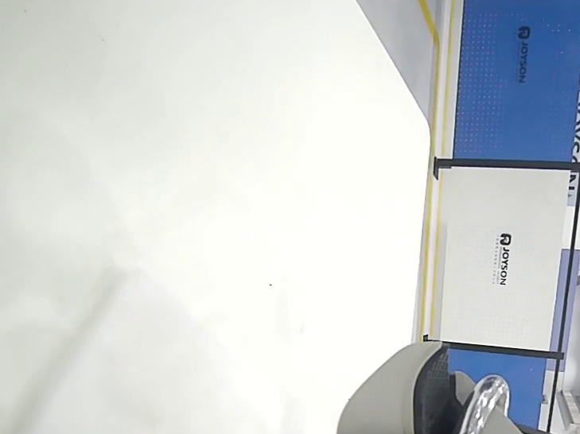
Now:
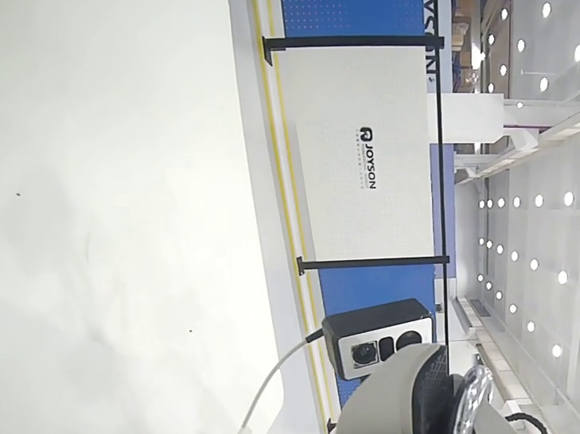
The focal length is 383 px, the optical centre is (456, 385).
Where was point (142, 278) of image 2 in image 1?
[330, 354]
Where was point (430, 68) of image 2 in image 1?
[570, 185]
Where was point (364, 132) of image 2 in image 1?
[504, 237]
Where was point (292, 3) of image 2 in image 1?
[463, 132]
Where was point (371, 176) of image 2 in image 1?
[502, 274]
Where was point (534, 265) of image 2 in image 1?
out of view
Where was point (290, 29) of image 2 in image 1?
[457, 151]
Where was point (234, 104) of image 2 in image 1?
[419, 220]
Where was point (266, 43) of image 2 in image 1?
[436, 162]
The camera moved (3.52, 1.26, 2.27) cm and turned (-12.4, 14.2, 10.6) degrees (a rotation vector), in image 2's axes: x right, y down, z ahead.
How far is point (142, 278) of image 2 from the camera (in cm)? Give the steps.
Match in image 1: (330, 354)
Lens distortion: too large to triangulate
Depth ≈ 30.2 cm
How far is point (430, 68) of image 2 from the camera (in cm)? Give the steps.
Match in image 1: (570, 185)
Lens distortion: too large to triangulate
Depth ≈ 234.6 cm
